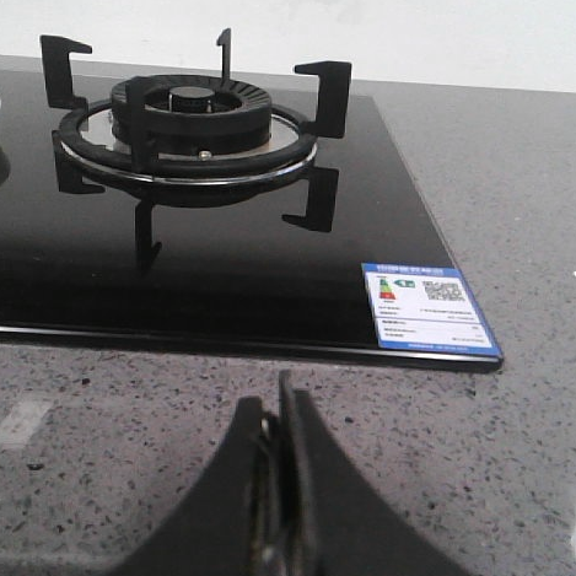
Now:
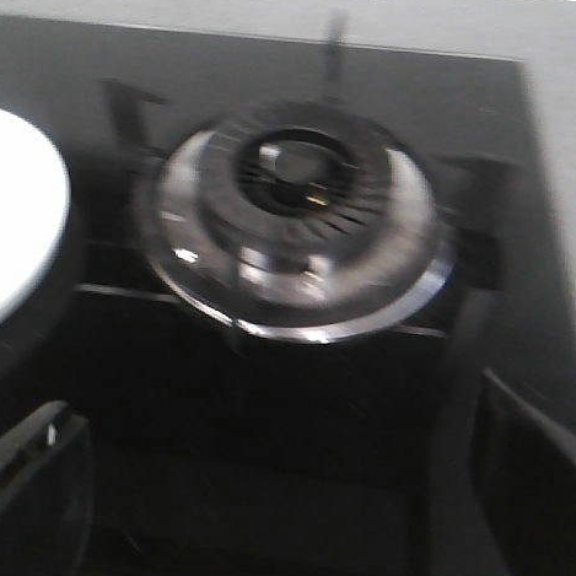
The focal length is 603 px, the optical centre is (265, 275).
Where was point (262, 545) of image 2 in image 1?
[158, 270]
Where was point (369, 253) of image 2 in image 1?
[253, 147]
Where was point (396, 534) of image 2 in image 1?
[274, 265]
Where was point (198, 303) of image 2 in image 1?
[108, 169]
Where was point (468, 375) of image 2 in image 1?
[334, 205]
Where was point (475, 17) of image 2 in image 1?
hidden
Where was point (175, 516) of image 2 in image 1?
[79, 257]
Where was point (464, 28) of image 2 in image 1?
hidden
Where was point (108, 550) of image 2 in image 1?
[15, 271]
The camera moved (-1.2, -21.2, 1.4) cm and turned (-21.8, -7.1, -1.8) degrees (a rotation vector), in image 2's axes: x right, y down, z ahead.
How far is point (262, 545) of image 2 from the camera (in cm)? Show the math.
Same point in image 1: (158, 270)
Lens distortion: small
With the camera's turn undone = (158, 270) rotated by (21.8, 7.1, 1.8) degrees = (233, 27)
Disparity in y = 27 - 545 = -518 px
Pixels from centre = 27 - 275 = -248 px
Depth = (focal length × move down - pixels from centre × move ahead) / disparity = (603 × (-21.2) - (-248) × 1.4) / (-518) = (-12783.6 - (-347.2)) / (-518) = -12436.4 / (-518) = 24.0 cm
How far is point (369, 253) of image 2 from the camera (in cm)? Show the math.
Same point in image 1: (253, 147)
Lens distortion: small
With the camera's turn undone = (253, 147) rotated by (21.8, 7.1, 1.8) degrees = (342, -130)
Disparity in y = -130 - 253 = -383 px
Pixels from centre = -130 - 275 = -405 px
Depth = (focal length × move down - pixels from centre × move ahead) / disparity = (603 × (-21.2) - (-405) × 1.4) / (-383) = (-12783.6 - (-567)) / (-383) = -12216.6 / (-383) = 31.9 cm
